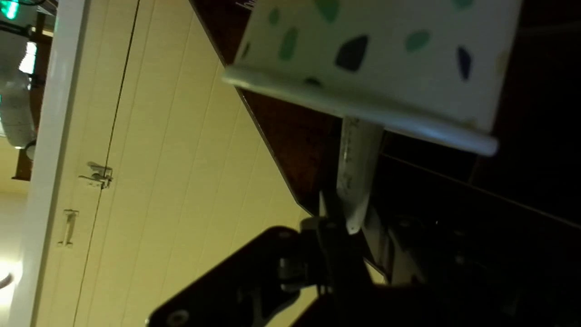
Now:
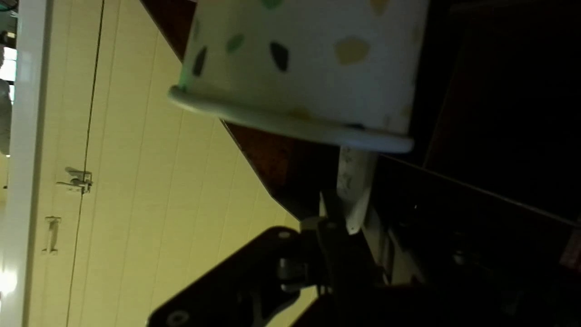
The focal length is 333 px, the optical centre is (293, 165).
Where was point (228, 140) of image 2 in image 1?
[247, 144]
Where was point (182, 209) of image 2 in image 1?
[196, 210]
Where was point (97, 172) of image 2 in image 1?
[118, 169]
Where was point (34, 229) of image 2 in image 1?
[52, 221]
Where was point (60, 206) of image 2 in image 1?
[79, 200]
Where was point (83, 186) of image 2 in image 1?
[103, 181]
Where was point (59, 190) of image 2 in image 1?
[79, 184]
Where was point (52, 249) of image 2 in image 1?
[68, 242]
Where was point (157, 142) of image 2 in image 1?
[178, 142]
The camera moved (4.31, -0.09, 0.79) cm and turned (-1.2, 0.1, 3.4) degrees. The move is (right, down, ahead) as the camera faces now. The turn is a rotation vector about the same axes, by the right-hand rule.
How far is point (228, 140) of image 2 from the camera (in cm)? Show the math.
Same point in image 1: (247, 144)
Lens distortion: small
Corrected for the turn = (247, 144) rotated by (1.2, -0.1, -3.4) degrees = (245, 140)
Disparity in x = 245 - 228 = 17 px
Pixels from centre = 245 - 293 = -48 px
Depth = (focal length * move right - pixels from centre * move ahead) / disparity = (333 * 4.31 - (-48) * 0.79) / 17 = (1435.23 - (-37.92)) / 17 = 1473.15 / 17 = 86.7 cm
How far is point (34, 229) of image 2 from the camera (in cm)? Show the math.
Same point in image 1: (52, 221)
Lens distortion: small
Corrected for the turn = (52, 221) rotated by (1.2, -0.1, -3.4) degrees = (56, 228)
Disparity in x = 56 - 34 = 22 px
Pixels from centre = 56 - 293 = -237 px
Depth = (focal length * move right - pixels from centre * move ahead) / disparity = (333 * 4.31 - (-237) * 0.79) / 22 = (1435.23 - (-187.23)) / 22 = 1622.46 / 22 = 73.7 cm
